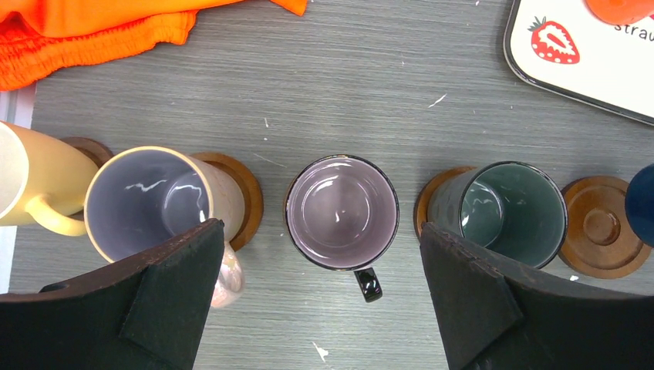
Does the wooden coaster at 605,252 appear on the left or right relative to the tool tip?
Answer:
right
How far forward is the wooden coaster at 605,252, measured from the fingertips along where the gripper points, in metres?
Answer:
0.089 metres
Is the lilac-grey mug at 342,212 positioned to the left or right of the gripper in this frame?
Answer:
right
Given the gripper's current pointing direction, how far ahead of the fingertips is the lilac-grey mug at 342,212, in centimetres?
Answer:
11.7 centimetres
